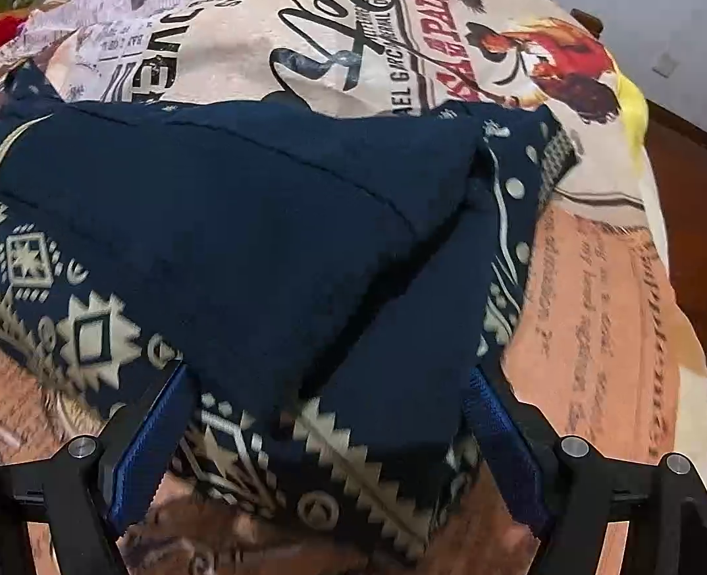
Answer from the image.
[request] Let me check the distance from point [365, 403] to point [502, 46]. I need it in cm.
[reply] approximately 34.6 centimeters
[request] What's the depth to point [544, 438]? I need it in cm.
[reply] approximately 7.8 centimeters
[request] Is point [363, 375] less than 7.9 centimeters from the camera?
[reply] nope
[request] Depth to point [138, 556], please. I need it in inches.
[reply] approximately 4.3 inches
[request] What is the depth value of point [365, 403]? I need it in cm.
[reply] approximately 10.3 centimeters
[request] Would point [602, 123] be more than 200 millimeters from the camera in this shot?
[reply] yep
